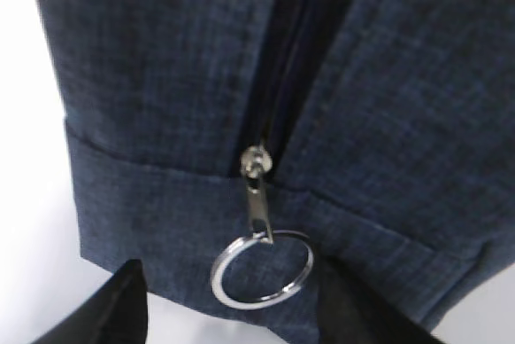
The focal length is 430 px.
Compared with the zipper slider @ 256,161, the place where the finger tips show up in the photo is lower.
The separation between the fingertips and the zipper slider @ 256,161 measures 4.5cm.
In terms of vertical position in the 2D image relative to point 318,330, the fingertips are further up.
